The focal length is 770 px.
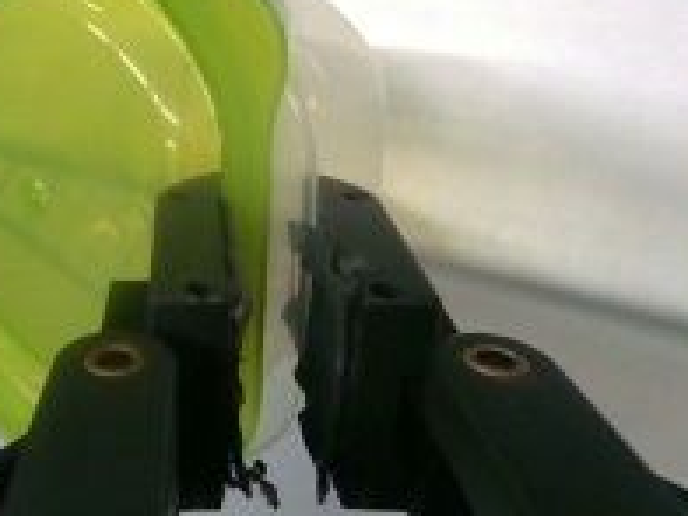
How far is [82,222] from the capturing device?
0.142m

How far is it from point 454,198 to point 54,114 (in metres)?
0.276

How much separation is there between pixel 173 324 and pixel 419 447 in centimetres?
2.7

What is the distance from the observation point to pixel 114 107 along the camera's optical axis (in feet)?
0.400

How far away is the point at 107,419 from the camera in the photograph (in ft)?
0.200

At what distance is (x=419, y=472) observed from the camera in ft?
0.256

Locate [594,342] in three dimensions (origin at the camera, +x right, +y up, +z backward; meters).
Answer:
(0.099, -0.033, -0.339)

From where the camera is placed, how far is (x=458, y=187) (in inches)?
15.30

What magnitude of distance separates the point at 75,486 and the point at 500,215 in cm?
33.7

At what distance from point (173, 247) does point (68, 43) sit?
0.057 m

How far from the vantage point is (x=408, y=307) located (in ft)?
0.250

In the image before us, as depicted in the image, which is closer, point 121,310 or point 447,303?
point 121,310

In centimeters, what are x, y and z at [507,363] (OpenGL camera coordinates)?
(1.4, -0.9, -7.4)

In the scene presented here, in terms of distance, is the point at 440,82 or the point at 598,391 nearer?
the point at 598,391

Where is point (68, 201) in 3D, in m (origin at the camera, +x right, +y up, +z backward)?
(-0.053, 0.011, -0.141)

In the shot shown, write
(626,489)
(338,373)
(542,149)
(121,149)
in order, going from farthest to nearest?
(542,149), (121,149), (338,373), (626,489)

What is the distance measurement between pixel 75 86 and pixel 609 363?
0.266 metres

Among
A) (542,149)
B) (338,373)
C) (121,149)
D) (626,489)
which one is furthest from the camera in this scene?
(542,149)

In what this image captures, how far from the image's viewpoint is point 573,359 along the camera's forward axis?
13.32 inches

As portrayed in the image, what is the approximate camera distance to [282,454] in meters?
0.364

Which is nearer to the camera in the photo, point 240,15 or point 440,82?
point 240,15

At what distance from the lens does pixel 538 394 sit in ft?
0.227

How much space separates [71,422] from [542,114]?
0.367 metres
